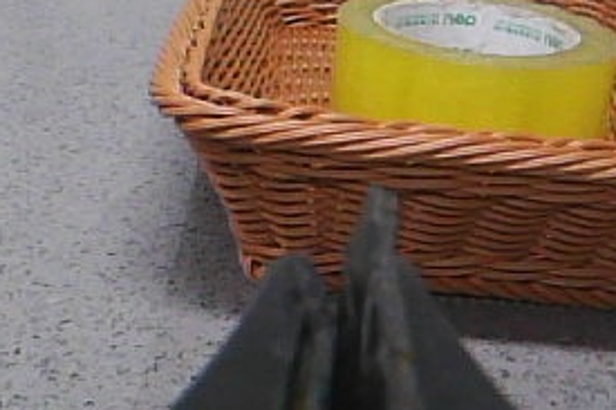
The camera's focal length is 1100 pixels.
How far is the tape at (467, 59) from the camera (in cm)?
41.0
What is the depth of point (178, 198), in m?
0.404
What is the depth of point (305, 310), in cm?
10.6
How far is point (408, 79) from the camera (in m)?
0.391
